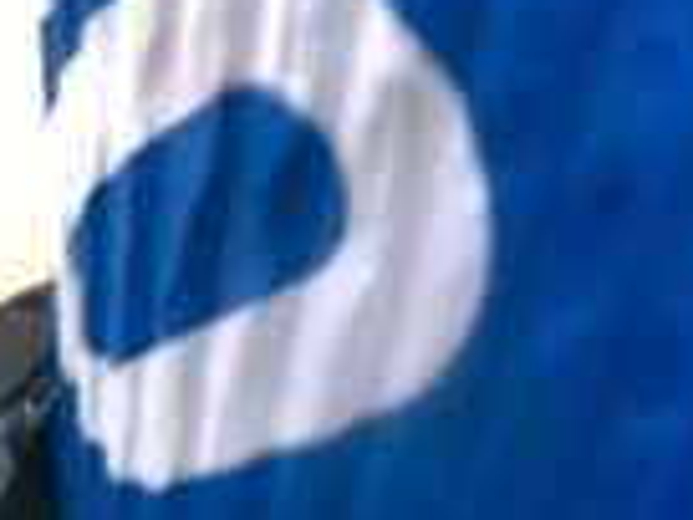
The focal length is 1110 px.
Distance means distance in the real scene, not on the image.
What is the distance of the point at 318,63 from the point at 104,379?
23mm

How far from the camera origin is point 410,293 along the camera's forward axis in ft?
0.157

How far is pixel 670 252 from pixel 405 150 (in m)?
0.012

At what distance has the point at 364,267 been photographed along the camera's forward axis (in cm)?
4.8

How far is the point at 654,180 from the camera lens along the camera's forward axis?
0.044m

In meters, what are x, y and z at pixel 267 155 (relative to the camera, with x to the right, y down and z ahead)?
(-0.003, -0.005, 0.049)

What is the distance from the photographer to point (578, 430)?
47mm

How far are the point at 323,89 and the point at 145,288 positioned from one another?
0.015 m

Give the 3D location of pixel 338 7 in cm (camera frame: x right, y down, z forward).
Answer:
(0.0, -1.0, 4.6)

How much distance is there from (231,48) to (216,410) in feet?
0.057

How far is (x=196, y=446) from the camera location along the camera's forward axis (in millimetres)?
56

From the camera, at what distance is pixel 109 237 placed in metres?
0.057

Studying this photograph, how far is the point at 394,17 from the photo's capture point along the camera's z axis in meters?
0.045

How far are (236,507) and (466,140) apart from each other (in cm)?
2.2

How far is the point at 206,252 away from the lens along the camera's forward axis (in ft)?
0.172

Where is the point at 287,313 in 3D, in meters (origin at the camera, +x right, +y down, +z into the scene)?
(-0.003, 0.002, 0.051)

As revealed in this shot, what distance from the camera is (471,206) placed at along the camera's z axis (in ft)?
0.151
